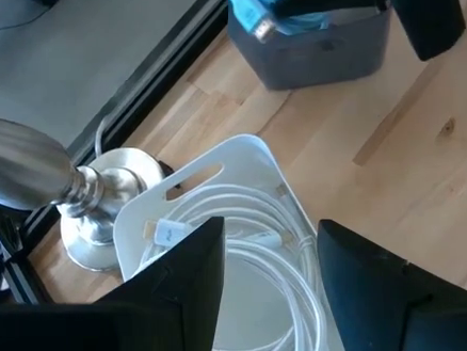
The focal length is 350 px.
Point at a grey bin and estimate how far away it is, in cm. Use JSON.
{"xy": [329, 56], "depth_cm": 30.2}
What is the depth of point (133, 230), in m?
0.270
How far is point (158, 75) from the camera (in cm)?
40.9
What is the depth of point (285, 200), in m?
0.286
